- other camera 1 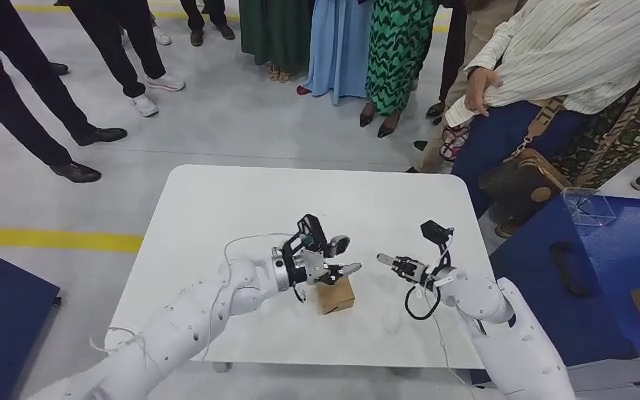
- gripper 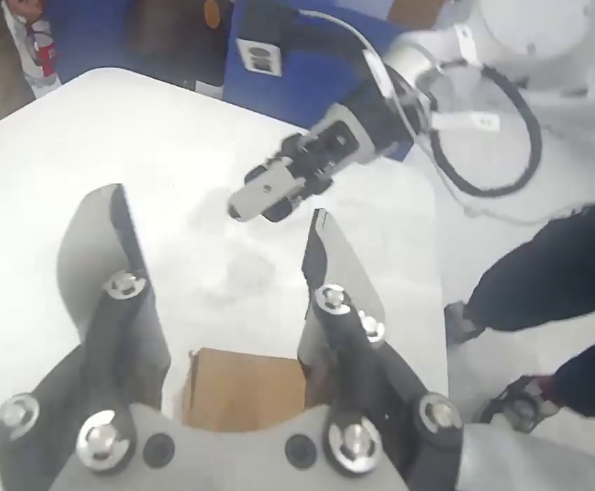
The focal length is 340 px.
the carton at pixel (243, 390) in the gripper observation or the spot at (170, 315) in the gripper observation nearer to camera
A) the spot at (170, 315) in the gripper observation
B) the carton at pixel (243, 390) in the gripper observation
B
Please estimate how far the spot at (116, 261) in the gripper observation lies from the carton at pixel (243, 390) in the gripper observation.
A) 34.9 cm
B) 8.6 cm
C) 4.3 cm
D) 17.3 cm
D
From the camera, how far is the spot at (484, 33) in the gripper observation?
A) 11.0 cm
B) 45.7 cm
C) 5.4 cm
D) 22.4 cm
D
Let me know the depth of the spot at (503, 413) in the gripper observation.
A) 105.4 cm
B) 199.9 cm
A
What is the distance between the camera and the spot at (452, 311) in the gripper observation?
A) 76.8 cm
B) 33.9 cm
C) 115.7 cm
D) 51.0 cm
C
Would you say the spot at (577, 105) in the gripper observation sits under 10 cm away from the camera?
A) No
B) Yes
A
